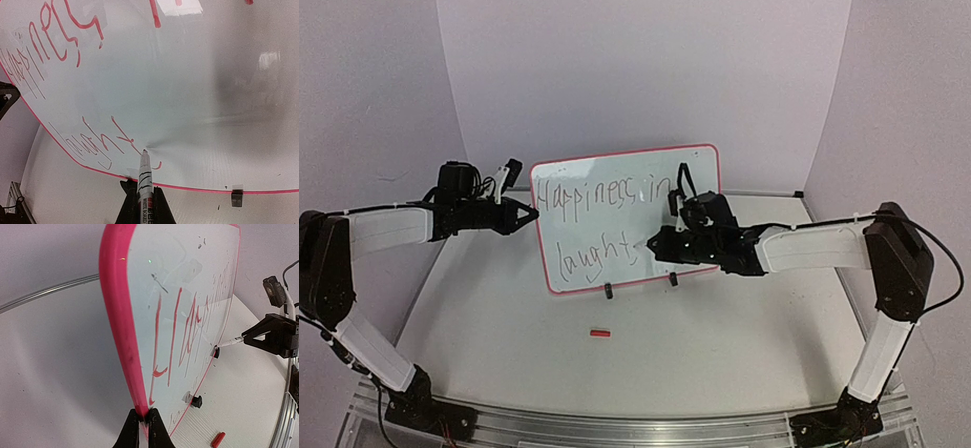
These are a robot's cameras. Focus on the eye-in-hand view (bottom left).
1. depth of the cap at (217,439)
0.259 m
2. Tell me the distance between the camera and the surface at (109,414).
0.246 m
3. Depth to the surface at (49,337), please.
0.294 m
4. Which of the two, the surface at (187,411) or the surface at (272,383), is further from the camera?
The surface at (272,383)
